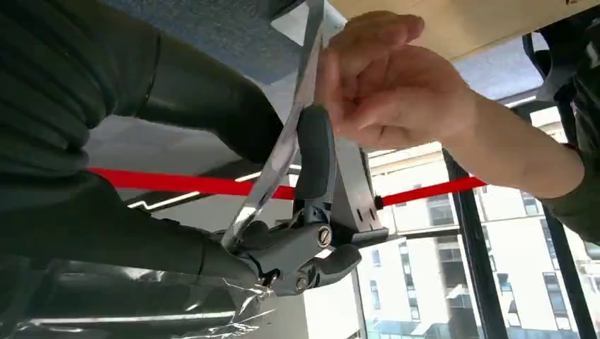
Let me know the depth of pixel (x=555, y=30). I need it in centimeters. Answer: That's 63.7cm.
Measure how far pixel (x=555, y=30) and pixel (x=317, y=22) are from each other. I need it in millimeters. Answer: 813mm
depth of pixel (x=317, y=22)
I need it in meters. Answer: Pixel (x=317, y=22) sits about 1.229m away.
